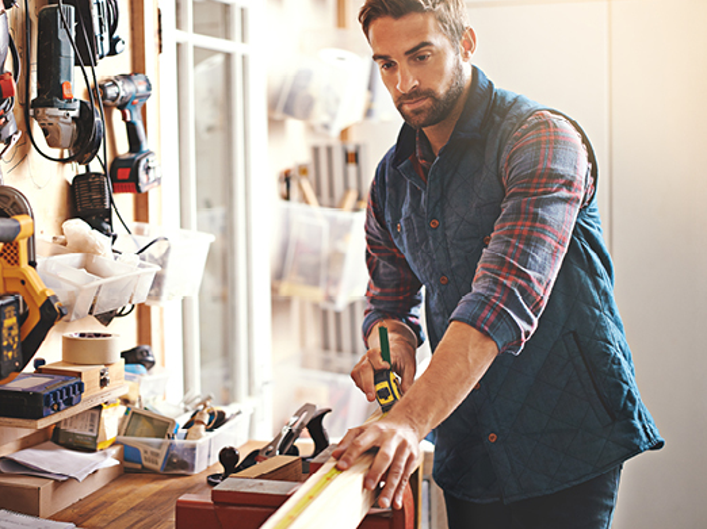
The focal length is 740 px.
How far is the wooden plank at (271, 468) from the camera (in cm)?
122.9
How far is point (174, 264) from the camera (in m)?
1.68
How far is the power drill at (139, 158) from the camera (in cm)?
172.7
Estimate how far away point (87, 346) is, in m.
1.48
